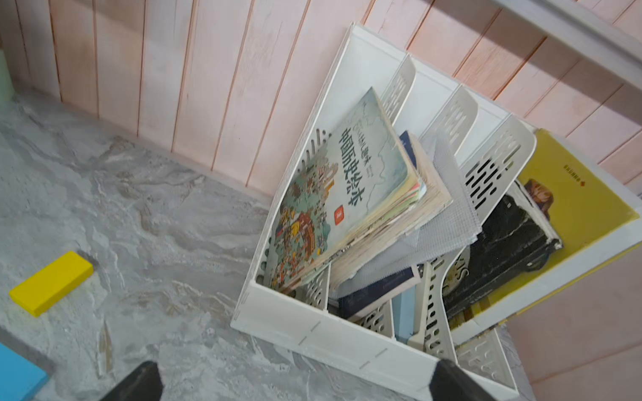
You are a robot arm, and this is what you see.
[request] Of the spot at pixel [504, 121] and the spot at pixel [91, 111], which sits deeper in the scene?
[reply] the spot at pixel [91, 111]
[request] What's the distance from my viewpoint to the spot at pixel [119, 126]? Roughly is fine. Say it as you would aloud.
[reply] four hundred eighty-two millimetres
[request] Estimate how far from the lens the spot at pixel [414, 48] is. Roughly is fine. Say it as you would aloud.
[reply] four hundred nine millimetres
